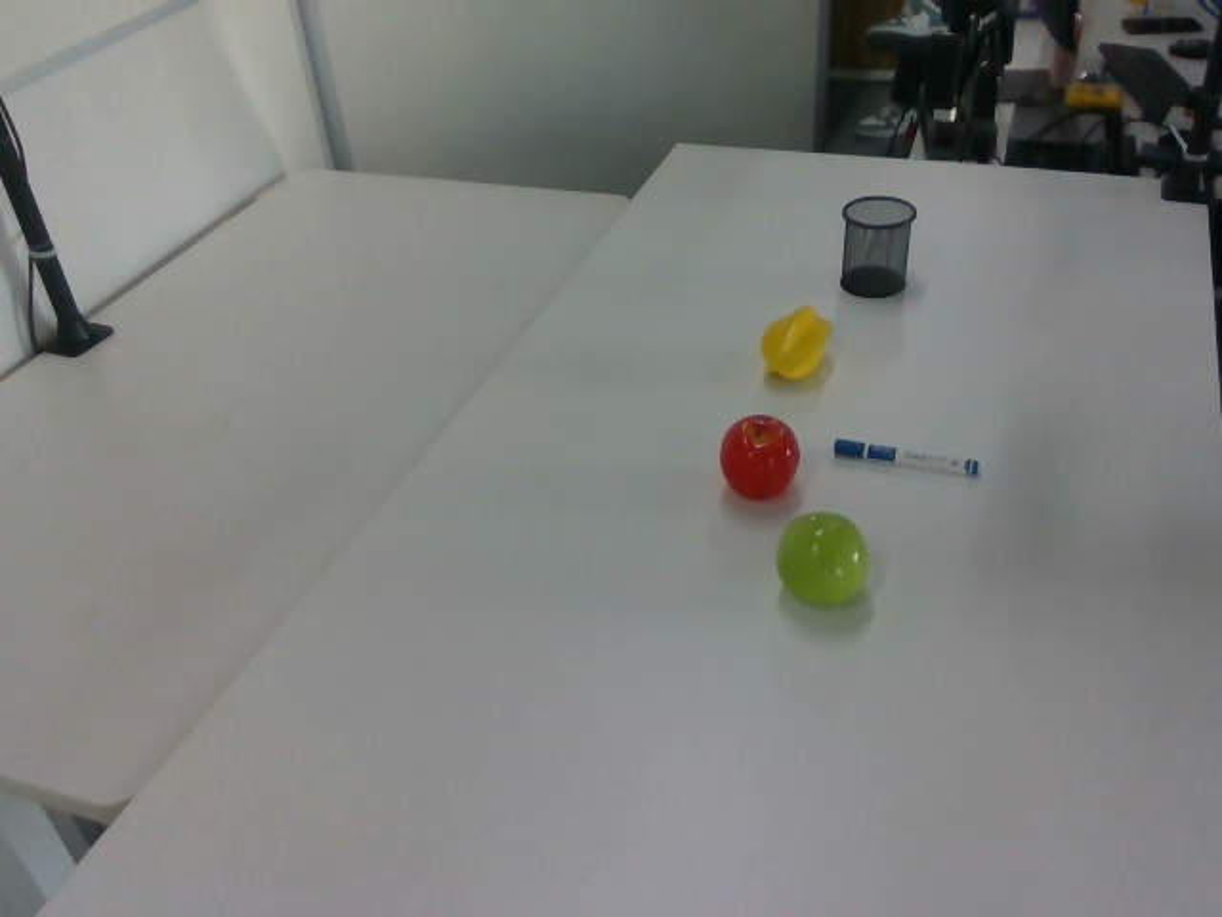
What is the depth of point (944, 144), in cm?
105.3
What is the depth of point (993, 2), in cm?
98.9
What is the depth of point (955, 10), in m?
1.002
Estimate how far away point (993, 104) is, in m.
1.102
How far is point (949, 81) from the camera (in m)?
0.998
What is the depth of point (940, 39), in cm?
99.1
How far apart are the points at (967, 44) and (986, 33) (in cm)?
2.7
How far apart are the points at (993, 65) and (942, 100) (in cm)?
10.9
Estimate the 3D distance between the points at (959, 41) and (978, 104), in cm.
14.0
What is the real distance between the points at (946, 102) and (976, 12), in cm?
7.7
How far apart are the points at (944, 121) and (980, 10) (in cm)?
9.4
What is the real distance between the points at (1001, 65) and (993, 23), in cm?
5.3
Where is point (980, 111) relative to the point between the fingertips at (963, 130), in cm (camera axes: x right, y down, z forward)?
2.4, -2.6, 2.6
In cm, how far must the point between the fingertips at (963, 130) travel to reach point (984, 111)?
4.4
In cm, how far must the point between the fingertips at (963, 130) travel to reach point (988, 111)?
4.5
